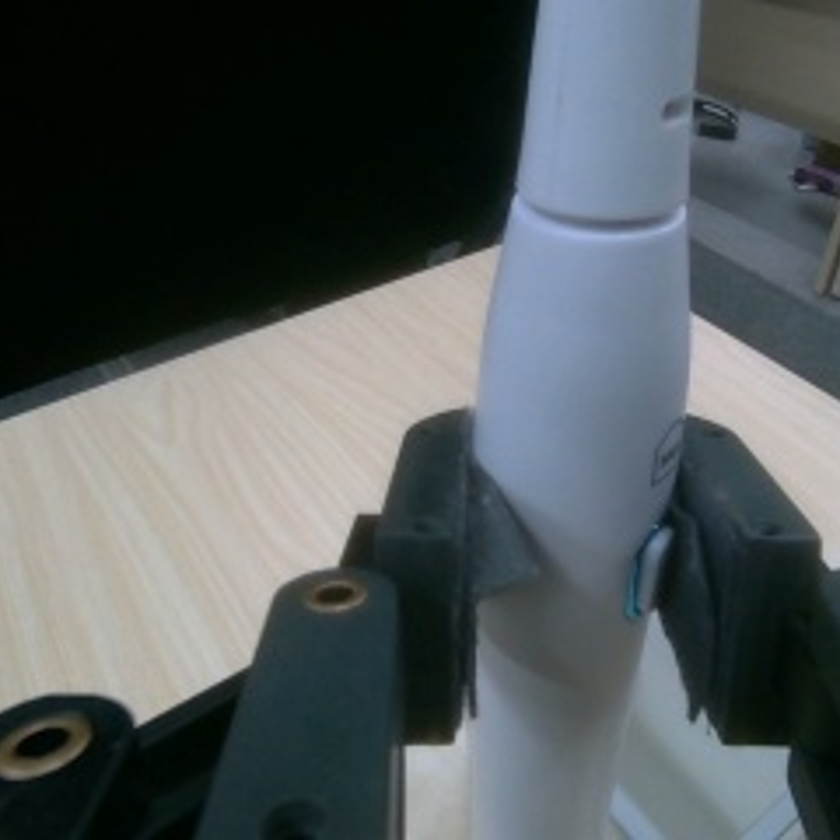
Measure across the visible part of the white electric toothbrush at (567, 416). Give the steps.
Actual span ≈ 2.3 cm
Endpoints: (479, 405), (676, 431)
Span in pixels = √((676 − 479)² + (431 − 405)²) = 199 px
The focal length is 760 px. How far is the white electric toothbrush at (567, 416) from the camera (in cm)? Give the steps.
Depth = focal length × actual span / span in pixels = 760 × 2.3 / 199 = 8.8 cm
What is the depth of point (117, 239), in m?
0.558
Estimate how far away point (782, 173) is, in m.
2.218
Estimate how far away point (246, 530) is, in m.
0.403
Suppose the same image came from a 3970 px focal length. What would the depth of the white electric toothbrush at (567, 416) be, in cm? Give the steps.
Depth = focal length × actual span / span in pixels = 3970 × 2.3 / 199 = 45.9 cm
